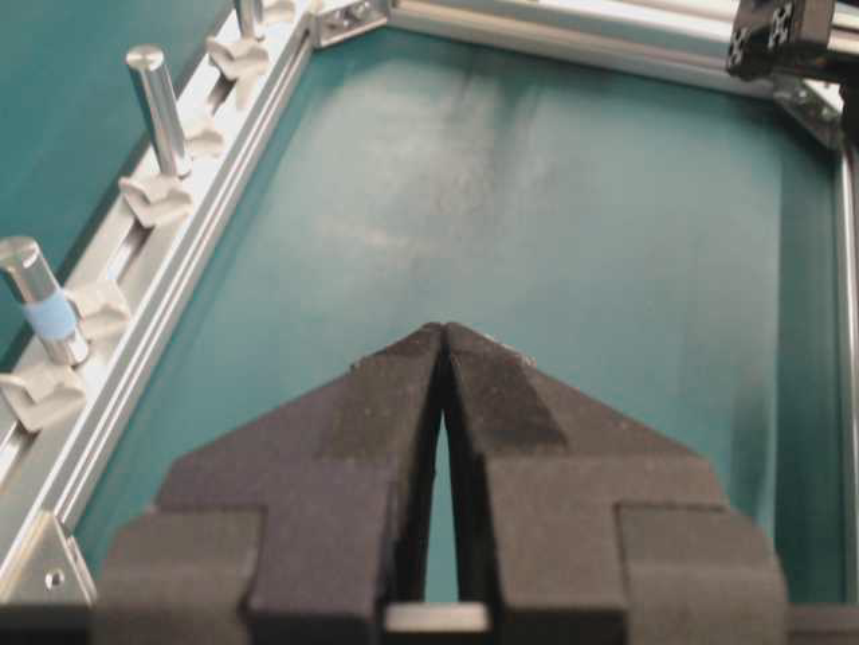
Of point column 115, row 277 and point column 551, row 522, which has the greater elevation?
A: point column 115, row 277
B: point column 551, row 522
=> B
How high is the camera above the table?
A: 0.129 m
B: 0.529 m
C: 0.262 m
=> C
